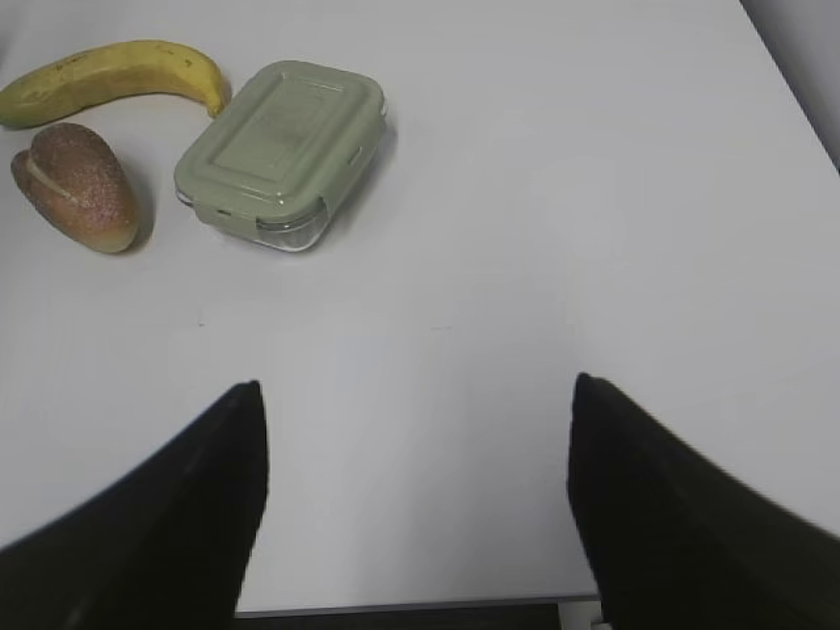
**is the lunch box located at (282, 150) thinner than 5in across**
yes

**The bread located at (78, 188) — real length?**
3.8in

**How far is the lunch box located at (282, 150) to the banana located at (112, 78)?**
8.3in

